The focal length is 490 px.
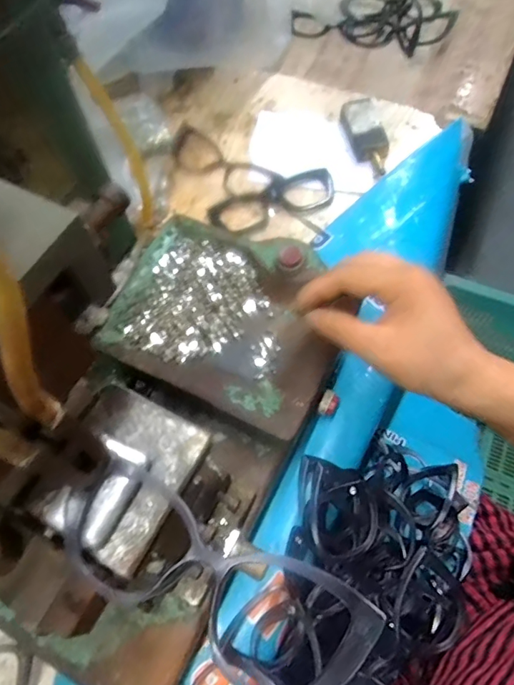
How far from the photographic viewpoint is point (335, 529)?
0.411 meters

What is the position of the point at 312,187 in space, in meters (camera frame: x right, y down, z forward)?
(0.070, -0.198, 0.628)

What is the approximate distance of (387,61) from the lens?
2.759 feet

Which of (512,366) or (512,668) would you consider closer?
(512,668)

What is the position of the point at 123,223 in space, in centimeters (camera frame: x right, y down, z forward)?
(-12.1, -10.8, 44.4)

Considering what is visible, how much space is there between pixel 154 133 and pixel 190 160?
0.060 metres

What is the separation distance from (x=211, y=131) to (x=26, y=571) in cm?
60.5

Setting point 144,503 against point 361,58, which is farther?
point 361,58

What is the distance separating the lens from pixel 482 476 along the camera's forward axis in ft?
1.960

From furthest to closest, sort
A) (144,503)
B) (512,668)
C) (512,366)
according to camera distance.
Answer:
(512,366), (512,668), (144,503)

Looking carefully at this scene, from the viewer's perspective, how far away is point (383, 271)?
327mm

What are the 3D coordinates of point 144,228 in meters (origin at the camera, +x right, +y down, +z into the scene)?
(-0.108, -0.109, 0.470)

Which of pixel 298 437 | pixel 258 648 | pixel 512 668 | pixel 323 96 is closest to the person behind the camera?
pixel 512 668

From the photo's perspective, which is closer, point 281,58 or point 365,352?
point 365,352

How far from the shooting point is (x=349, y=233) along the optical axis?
0.531 metres

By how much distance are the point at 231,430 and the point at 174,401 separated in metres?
0.059

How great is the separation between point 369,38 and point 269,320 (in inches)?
26.53

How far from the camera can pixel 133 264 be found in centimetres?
44.8

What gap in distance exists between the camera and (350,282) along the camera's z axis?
333mm

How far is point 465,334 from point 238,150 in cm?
44.1

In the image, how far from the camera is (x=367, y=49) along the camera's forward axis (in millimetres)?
841

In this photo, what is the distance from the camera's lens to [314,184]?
2.062 ft

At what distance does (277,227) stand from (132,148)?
234mm
